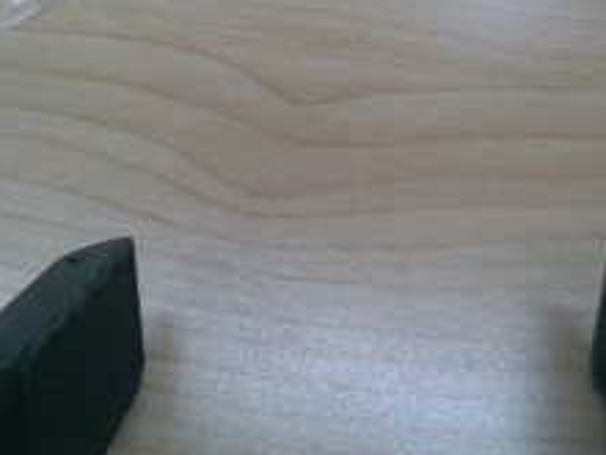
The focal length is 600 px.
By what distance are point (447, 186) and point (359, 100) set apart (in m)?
0.028

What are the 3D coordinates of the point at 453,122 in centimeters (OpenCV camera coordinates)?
(3.2, -2.2, 12.9)

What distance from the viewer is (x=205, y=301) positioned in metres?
0.109

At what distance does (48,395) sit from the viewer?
64 millimetres

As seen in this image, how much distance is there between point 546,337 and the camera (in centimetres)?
10.5

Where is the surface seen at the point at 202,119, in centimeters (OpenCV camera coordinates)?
(-2.2, -2.3, 13.0)

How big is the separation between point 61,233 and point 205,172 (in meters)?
0.030

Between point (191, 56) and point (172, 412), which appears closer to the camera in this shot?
point (172, 412)

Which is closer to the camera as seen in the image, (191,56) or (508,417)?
(508,417)

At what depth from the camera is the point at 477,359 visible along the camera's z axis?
10.3cm

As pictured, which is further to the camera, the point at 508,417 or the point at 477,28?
the point at 477,28

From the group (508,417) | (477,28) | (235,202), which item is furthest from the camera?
(477,28)

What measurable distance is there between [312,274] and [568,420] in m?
0.050

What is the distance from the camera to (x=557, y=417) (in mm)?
98

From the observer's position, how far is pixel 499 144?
12.6cm

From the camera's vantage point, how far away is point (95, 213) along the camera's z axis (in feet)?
0.391

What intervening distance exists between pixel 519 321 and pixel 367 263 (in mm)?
29

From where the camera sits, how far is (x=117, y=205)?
120 mm

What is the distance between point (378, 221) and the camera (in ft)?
0.384

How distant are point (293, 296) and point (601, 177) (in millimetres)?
68

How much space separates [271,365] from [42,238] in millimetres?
52

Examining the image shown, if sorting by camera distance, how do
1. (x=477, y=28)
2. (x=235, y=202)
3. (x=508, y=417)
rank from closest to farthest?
1. (x=508, y=417)
2. (x=235, y=202)
3. (x=477, y=28)

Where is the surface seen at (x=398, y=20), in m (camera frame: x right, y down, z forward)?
(0.023, -0.050, 0.144)
